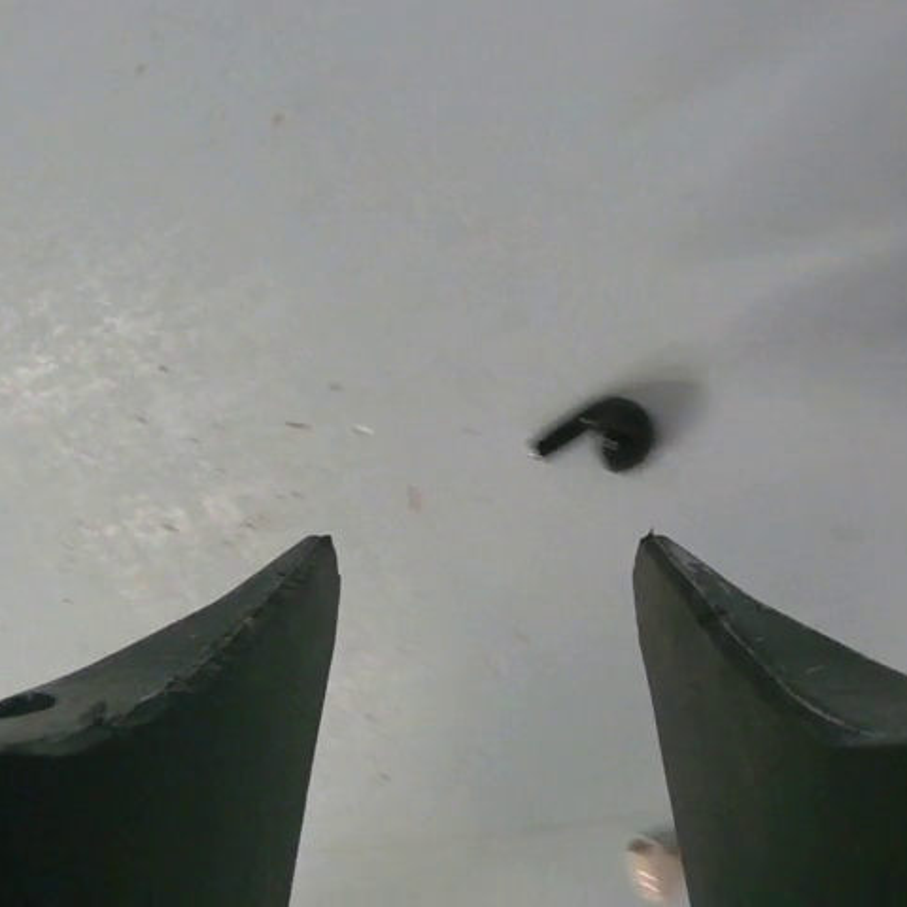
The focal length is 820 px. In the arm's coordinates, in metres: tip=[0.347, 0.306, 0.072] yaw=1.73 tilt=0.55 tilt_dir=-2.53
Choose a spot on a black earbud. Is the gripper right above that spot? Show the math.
Black earbud: at (613, 416)
Where the gripper would land: (547, 440)
Offset right in the picture ≈ 0.016 m
Offset up in the picture ≈ 0.009 m
Picture right, in the arm's axes = (cos(yaw), sin(yaw)) = (cos(1.73), sin(1.73)) = (-0.159, 0.987)
Picture up, in the arm's axes = (-sin(yaw), cos(yaw)) = (-0.987, -0.159)
Move = offset right · picture right + offset up · picture up = 0.016 · (-0.159, 0.987) + 0.009 · (-0.987, -0.159) = (-0.011, 0.014) m
New position = tip + move = (0.347, 0.306) + (-0.011, 0.014) = (0.336, 0.320) m
Length of the move = √((-0.011)² + 0.014²) = 0.018 m
Lined up (within 0.02 m)? 0.018 < 0.02, so yes
